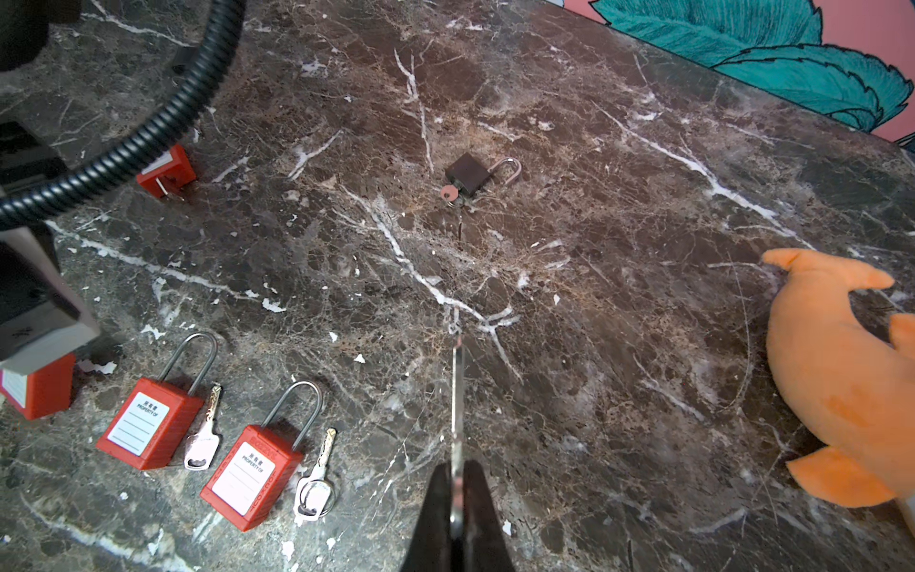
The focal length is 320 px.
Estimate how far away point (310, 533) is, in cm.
21.1
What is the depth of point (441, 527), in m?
0.066
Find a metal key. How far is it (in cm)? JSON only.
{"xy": [316, 495], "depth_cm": 21.8}
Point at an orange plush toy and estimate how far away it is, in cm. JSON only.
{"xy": [818, 380], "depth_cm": 20.7}
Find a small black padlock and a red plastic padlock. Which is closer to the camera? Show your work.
Small black padlock: pixel (468, 175), depth ≈ 29.6 cm
Red plastic padlock: pixel (147, 430), depth ≈ 21.5 cm
Comparison: 21.5 < 29.6
Answer: red plastic padlock
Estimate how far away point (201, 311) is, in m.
0.263
